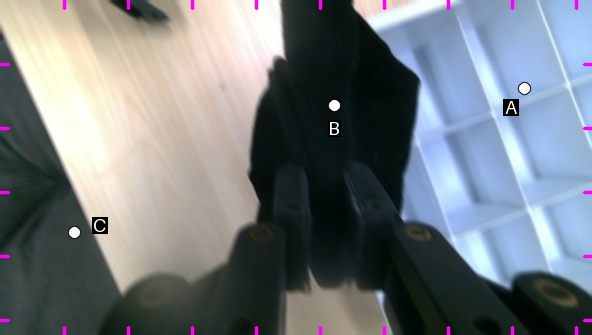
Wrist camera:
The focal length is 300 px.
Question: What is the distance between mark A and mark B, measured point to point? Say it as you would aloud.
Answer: twenty-four centimetres

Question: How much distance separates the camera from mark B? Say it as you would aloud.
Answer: ten centimetres

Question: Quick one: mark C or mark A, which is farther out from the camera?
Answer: mark C

